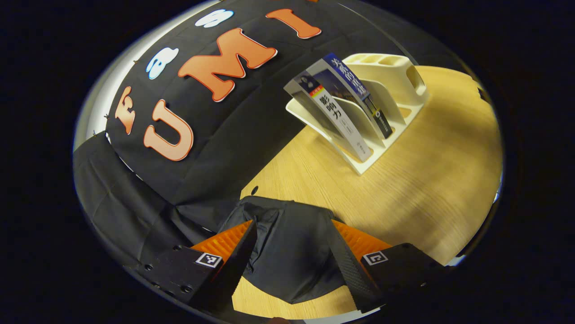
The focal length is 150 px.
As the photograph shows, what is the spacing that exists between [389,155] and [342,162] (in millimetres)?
133

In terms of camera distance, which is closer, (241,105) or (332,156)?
(332,156)

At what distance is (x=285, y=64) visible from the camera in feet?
1.668

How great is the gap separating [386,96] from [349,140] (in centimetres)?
15.6

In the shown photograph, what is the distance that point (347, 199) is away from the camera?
287 millimetres

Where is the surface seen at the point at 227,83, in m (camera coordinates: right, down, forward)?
(-0.260, -0.409, 0.501)

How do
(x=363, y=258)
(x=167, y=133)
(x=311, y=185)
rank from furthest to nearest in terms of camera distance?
(x=167, y=133) → (x=311, y=185) → (x=363, y=258)

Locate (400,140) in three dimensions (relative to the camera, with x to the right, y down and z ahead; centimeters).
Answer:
(26.9, -6.6, 25.6)

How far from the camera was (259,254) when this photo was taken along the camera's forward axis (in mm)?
279

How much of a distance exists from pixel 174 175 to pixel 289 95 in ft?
2.801

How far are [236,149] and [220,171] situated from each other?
19.1 centimetres

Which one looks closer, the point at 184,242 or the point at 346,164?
the point at 346,164

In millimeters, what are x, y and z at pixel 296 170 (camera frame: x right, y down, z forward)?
(36, 23, 519)

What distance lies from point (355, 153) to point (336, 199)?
0.129m

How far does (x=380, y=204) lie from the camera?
0.220 m

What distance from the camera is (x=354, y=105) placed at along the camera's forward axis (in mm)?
225

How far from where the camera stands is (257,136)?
2.304ft

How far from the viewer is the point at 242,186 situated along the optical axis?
2.804 feet

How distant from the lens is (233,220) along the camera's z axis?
419 mm

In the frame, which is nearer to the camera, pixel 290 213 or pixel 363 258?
pixel 363 258

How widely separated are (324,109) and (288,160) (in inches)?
15.97

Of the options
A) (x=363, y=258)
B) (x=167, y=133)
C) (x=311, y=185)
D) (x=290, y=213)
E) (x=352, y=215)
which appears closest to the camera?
(x=363, y=258)

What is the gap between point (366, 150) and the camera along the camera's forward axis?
29.6 centimetres
